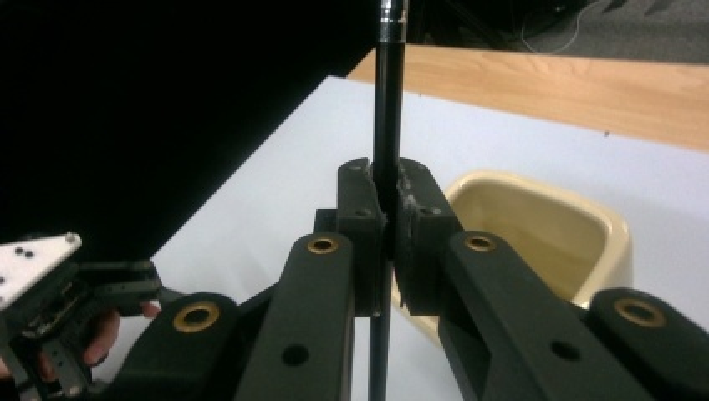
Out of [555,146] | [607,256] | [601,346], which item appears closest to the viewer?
[601,346]

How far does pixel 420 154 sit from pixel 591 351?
1.071 feet

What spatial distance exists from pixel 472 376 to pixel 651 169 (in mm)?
259

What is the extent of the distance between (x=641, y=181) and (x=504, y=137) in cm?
10.9

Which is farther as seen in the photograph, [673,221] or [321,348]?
[673,221]

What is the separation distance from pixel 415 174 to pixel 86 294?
0.30 meters

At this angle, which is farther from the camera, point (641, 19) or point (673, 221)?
point (641, 19)

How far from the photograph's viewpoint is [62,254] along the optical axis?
248mm

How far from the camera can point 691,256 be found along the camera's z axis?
20.6 centimetres

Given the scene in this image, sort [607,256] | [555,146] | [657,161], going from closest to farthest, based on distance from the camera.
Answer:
1. [607,256]
2. [657,161]
3. [555,146]

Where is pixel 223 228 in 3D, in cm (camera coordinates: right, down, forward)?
(-17.0, 3.6, 47.1)

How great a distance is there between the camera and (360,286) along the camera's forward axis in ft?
0.28

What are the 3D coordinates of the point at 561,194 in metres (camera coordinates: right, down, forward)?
(0.087, -0.002, 0.152)

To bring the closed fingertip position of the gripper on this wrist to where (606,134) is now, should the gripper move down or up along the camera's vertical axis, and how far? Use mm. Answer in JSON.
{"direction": "up", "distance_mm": 57}

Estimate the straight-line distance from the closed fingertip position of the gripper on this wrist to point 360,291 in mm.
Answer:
32

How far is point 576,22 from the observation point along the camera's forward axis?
1543 millimetres

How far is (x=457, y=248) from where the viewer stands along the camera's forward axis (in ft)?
0.24

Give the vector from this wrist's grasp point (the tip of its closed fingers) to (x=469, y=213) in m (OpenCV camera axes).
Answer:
(0.052, 0.000, 0.080)

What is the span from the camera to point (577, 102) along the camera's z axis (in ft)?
1.10

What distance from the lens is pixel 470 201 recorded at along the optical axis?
0.615 ft

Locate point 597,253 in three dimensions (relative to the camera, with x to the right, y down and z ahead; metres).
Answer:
(0.107, 0.023, 0.158)

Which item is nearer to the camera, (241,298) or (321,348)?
(321,348)

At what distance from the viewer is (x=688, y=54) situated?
1.20 metres

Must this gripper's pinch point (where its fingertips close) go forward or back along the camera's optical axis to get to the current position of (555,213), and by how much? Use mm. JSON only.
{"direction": "forward", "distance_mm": 48}

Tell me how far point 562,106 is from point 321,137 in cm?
27.5

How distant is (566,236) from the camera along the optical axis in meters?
0.17

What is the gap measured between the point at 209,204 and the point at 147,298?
24.1cm
